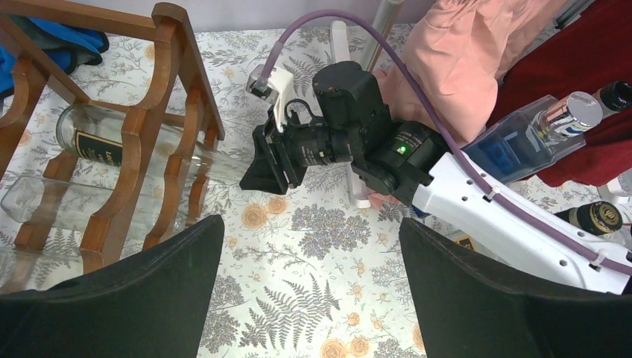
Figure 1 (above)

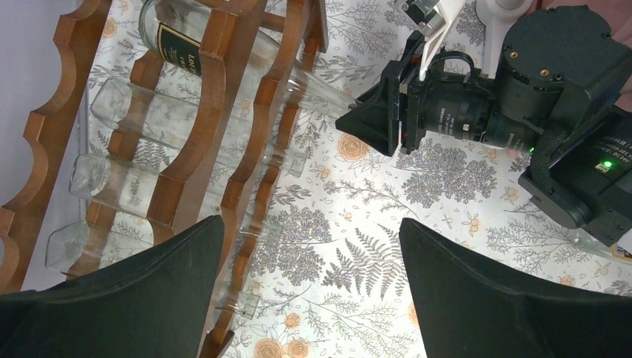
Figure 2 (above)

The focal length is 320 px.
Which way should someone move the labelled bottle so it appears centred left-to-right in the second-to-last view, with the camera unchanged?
Left
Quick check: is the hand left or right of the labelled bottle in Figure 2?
Right
